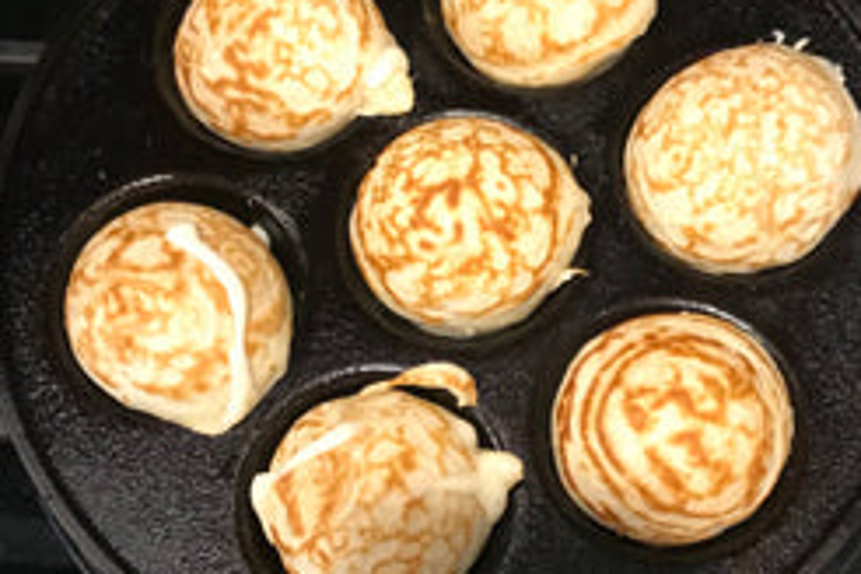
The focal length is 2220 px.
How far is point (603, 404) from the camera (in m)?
0.516
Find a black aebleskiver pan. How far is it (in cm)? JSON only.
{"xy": [544, 551], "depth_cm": 51.5}
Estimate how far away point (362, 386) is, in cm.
53.6
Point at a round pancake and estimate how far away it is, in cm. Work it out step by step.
Location: (383, 498)
Edges: (271, 544), (509, 453)
Size in pixels = sqrt((509 - 271)^2 + (544 - 453)^2) = 255 px
Real size ≈ 5.9 cm
Distance = focal length * real size / size in pixels = 2220 * 5.9 / 255 = 51.4 cm
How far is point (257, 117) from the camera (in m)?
0.552
